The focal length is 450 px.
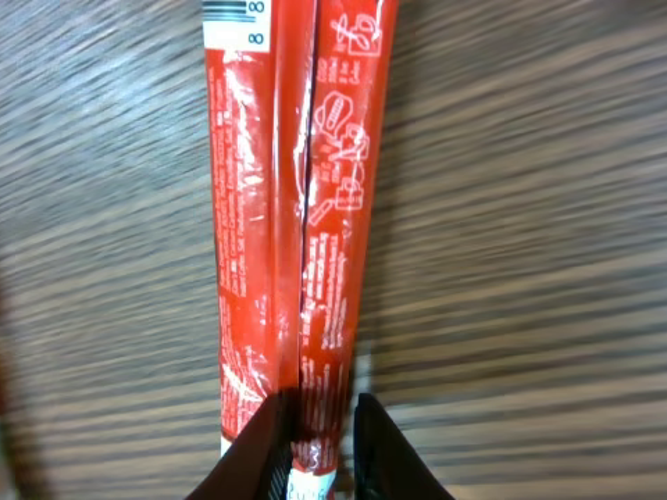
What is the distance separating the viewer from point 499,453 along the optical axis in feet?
0.33

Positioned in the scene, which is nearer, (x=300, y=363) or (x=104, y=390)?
(x=300, y=363)

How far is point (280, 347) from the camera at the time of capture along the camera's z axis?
84 mm

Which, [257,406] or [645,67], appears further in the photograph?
[257,406]

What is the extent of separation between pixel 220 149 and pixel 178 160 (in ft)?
0.06

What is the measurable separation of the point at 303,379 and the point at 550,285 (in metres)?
0.05

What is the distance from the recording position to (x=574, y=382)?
0.09 metres

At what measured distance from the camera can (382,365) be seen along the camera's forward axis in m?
0.10

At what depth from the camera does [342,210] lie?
73 mm

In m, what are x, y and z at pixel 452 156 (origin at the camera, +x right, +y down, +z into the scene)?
(0.020, -0.016, 0.076)

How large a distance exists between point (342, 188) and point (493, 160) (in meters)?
0.03

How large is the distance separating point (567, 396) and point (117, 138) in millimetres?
103

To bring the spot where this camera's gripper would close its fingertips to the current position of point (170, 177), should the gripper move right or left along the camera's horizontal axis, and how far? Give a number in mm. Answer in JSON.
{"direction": "left", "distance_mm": 30}

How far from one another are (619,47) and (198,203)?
76 mm

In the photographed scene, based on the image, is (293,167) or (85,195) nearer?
(293,167)

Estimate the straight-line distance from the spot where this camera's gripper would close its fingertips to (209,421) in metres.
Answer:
0.04

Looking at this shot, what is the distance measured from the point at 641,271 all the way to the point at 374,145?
0.05 metres

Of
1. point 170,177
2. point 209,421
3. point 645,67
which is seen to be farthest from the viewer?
point 209,421

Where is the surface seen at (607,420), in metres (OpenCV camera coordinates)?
(0.054, 0.034, 0.090)

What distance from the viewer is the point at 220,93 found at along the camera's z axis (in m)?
0.07

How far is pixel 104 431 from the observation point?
128 mm

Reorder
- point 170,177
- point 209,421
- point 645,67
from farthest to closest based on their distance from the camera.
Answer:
point 209,421
point 170,177
point 645,67

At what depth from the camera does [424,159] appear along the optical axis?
7.7 cm

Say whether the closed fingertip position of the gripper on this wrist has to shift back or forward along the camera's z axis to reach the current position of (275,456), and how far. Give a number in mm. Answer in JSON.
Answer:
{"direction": "back", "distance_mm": 22}

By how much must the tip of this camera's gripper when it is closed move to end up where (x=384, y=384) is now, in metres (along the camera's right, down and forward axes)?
(0.014, -0.005, 0.004)

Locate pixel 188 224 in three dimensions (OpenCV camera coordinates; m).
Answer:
(-0.030, -0.005, 0.093)

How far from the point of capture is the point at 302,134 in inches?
2.71
